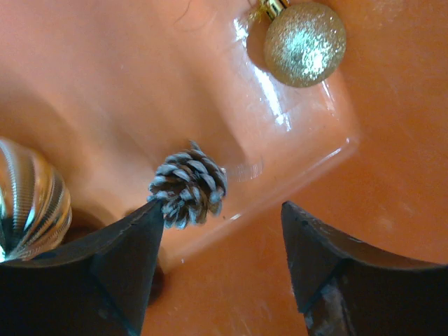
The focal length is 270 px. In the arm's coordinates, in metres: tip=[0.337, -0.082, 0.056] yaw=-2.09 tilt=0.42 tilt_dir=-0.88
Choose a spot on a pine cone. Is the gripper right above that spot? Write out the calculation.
Pine cone: at (190, 183)
Where the gripper would land: (219, 198)
Gap right in the image ≈ -0.015 m
Gap up in the image ≈ 0.011 m
Image right, in the arm's axes = (cos(yaw), sin(yaw)) = (cos(-2.09), sin(-2.09)) = (-0.496, -0.868)
Image up, in the arm's axes = (-sin(yaw), cos(yaw)) = (0.868, -0.496)
Move = gap right · image right + gap up · image up = -0.015 · (-0.496, -0.868) + 0.011 · (0.868, -0.496) = (0.017, 0.008) m
Target = tip + move = (0.337, -0.082) + (0.017, 0.008) = (0.354, -0.074) m
Distance to move = √(0.017² + 0.008²) = 0.019 m
Lined up (within 0.02 m)? 0.019 < 0.02, so yes
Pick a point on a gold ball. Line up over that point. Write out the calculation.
Gold ball: at (305, 41)
Where the gripper would land: (219, 198)
Gap right in the image ≈ 0.038 m
Gap up in the image ≈ 0.081 m
Image right, in the arm's axes = (cos(yaw), sin(yaw)) = (cos(-2.09), sin(-2.09)) = (-0.496, -0.868)
Image up, in the arm's axes = (-sin(yaw), cos(yaw)) = (0.868, -0.496)
Move = gap right · image right + gap up · image up = 0.038 · (-0.496, -0.868) + 0.081 · (0.868, -0.496) = (0.051, -0.073) m
Target = tip + move = (0.337, -0.082) + (0.051, -0.073) = (0.388, -0.155) m
Distance to move = √(0.051² + (-0.073)²) = 0.089 m
Already lined up (within 0.02 m)? 0.089 ≥ 0.02, so no
